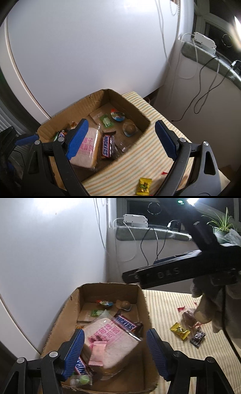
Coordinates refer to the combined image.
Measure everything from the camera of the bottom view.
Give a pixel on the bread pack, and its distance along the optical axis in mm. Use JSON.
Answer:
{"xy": [118, 345], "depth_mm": 193}

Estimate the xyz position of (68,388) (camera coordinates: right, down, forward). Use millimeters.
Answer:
(-63, 113, 105)

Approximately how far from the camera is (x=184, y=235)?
0.540 meters

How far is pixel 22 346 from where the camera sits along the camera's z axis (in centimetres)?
12.6

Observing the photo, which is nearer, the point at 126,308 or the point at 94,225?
the point at 126,308

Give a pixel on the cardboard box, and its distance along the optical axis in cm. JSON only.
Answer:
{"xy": [145, 310], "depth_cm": 24.5}

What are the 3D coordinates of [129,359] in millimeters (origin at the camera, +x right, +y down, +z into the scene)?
(16, 108, 186)

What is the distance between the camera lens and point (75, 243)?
0.291 m

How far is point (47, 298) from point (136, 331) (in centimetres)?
19.1

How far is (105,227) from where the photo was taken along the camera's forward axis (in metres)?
0.550

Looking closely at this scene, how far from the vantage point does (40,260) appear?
6.82 inches

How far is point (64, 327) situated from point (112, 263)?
0.545 m

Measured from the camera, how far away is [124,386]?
0.159m

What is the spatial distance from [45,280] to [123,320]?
179 millimetres

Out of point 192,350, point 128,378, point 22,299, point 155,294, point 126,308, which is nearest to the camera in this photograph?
point 22,299

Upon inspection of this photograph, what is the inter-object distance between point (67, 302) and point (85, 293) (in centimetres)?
8.4

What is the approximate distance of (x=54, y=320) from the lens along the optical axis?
23.1 cm

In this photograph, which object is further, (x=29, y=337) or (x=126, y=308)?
(x=126, y=308)

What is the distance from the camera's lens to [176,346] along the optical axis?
8.95 inches
